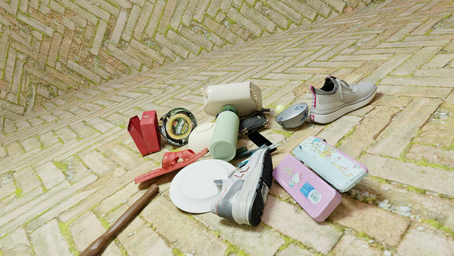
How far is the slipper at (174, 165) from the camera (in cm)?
99.4
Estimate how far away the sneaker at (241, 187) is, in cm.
77.4
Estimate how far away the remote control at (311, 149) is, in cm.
88.4
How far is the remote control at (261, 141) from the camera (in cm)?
101.6
